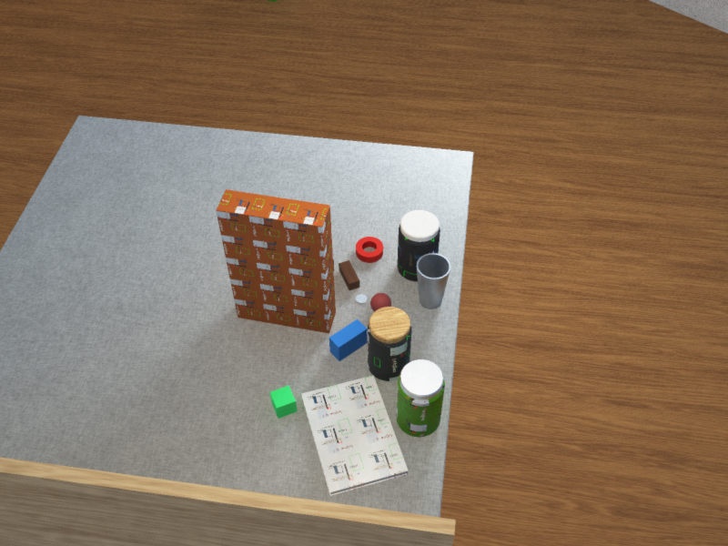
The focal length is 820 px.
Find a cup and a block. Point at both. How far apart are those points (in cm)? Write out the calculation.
Cup: pixel (432, 286), depth ≈ 161.9 cm
Block: pixel (348, 275), depth ≈ 171.9 cm
Offset in the image plane ≈ 16.8 cm
Depth offset = 171.9 - 161.9 = 10.0 cm
Total distance = √(offset in the image plane² + depth offset²) = √(16.8² + 10.0²) = 19.6 cm
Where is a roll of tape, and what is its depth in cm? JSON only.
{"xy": [369, 244], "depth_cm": 179.3}
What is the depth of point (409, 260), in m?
1.684
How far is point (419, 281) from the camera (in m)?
1.637
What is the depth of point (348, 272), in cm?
172.4
